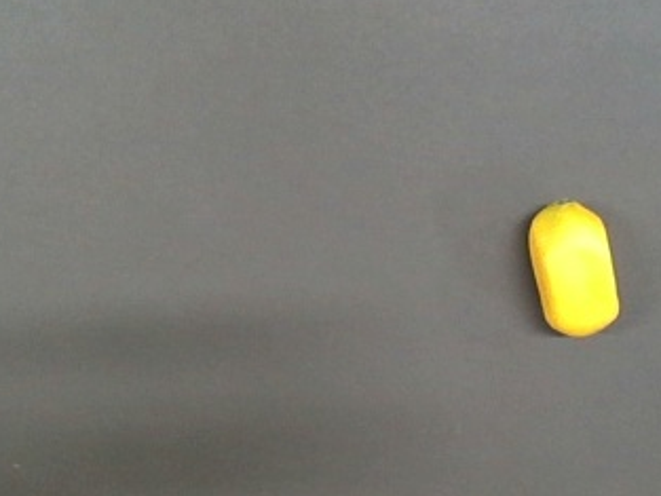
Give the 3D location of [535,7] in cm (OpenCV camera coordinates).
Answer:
(11.8, -13.8, 48.0)

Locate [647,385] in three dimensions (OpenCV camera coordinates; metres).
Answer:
(0.209, 0.091, 0.524)

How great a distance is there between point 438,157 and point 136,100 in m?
0.185

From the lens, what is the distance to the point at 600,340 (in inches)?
20.45

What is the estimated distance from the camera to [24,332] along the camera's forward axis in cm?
54.1

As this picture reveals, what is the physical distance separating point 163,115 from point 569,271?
10.18 inches

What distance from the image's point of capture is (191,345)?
536 mm

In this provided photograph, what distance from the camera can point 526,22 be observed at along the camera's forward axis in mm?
482

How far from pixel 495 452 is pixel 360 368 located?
0.110 m

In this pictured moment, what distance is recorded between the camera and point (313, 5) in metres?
0.487

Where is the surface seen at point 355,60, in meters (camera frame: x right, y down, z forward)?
(0.015, -0.110, 0.492)

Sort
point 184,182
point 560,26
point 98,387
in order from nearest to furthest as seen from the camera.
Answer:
1. point 560,26
2. point 184,182
3. point 98,387

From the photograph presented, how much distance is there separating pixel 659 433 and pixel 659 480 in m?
0.035

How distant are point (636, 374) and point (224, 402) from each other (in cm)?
27.4

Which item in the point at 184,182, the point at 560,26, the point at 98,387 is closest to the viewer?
the point at 560,26

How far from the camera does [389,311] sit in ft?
1.718

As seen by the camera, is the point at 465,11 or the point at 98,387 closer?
the point at 465,11

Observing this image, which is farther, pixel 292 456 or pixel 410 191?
pixel 292 456

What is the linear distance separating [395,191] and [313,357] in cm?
12.2

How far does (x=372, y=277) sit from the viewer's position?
51.9 centimetres

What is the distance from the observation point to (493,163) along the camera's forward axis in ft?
1.641

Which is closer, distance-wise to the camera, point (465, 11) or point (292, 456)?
point (465, 11)

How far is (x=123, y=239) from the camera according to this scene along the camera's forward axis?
1.718ft
